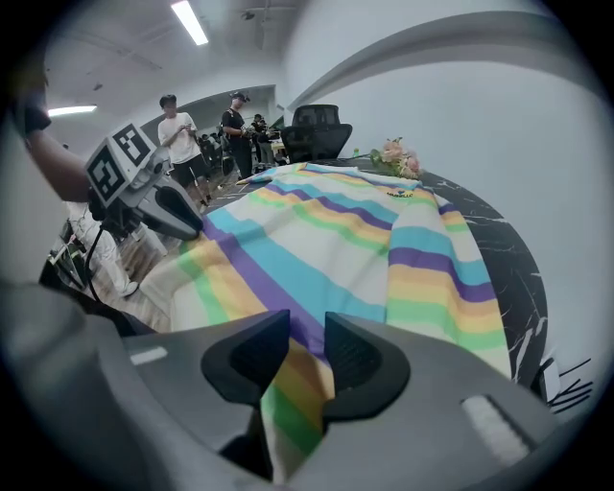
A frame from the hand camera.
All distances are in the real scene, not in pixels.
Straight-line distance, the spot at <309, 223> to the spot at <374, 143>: 124.8cm.
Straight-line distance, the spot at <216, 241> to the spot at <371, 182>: 34.7cm.
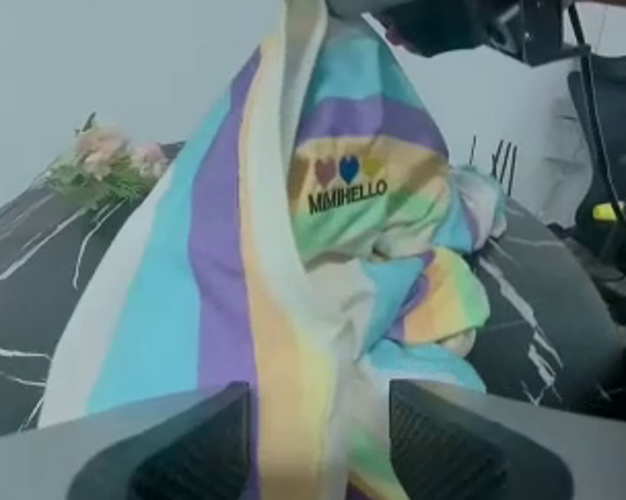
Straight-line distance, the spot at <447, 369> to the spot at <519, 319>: 9.7cm.
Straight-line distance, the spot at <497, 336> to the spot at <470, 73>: 114.2cm.
